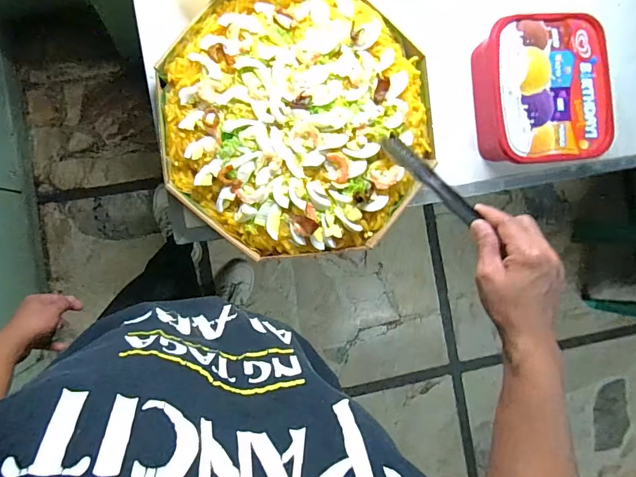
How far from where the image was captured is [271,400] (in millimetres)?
266

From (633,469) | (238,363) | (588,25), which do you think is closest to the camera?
(238,363)

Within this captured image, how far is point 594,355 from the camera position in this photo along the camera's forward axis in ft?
4.878

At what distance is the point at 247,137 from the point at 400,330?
101.0cm

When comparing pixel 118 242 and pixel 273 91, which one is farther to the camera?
pixel 118 242

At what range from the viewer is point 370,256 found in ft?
4.455

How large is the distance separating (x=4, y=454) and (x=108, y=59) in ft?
4.358

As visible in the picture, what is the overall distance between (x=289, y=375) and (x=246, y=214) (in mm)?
277

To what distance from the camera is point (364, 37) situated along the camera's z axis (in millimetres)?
543

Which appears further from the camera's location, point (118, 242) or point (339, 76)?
point (118, 242)

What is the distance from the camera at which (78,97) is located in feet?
3.803

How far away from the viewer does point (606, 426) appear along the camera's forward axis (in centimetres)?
150.4

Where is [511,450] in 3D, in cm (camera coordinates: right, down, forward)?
(15.9, 17.5, 38.1)

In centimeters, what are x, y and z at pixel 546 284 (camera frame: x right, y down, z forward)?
(19.9, 4.0, 39.5)

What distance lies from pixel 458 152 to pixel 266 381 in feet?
3.129

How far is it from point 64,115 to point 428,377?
1356 millimetres

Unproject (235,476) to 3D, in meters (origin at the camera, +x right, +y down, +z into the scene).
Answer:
(-0.041, 0.115, 0.211)

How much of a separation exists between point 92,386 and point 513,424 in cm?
33.7

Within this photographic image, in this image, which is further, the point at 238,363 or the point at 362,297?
the point at 362,297

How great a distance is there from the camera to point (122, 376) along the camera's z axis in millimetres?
223

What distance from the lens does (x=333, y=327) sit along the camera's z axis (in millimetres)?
1338

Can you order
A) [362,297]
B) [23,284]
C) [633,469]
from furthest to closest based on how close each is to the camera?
1. [633,469]
2. [362,297]
3. [23,284]

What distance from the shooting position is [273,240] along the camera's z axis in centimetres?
54.8
